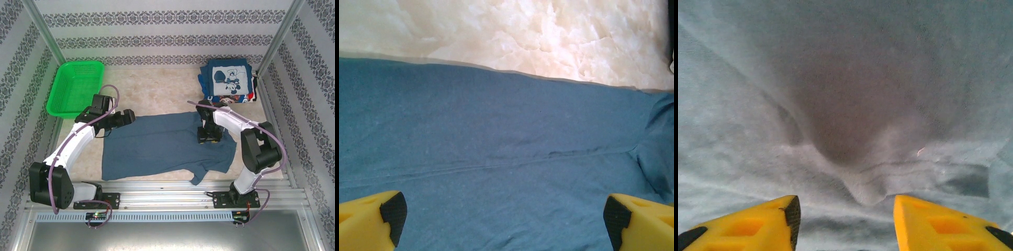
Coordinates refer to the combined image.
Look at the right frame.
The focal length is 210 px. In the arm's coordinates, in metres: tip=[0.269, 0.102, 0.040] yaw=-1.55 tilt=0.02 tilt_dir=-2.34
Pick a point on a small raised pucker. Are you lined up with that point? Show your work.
Small raised pucker: at (863, 193)
Where the gripper would land: (845, 163)
Error right in the image ≈ 0.012 m
Error up in the image ≈ -0.024 m
Image right, in the arm's axes = (cos(yaw), sin(yaw)) = (cos(-1.55), sin(-1.55)) = (0.021, -1.000)
Image up, in the arm's axes = (-sin(yaw), cos(yaw)) = (1.000, 0.021)
Move = error right × image right + error up × image up = 0.012 × (0.021, -1.000) + (-0.024) × (1.000, 0.021) = (-0.024, -0.013) m
Target = tip + move = (0.269, 0.102) + (-0.024, -0.013) = (0.245, 0.089) m
Length of the move = √((-0.024)² + (-0.013)²) = 0.027 m
Lined up (within 0.02 m)? 0.027 ≥ 0.02, so no
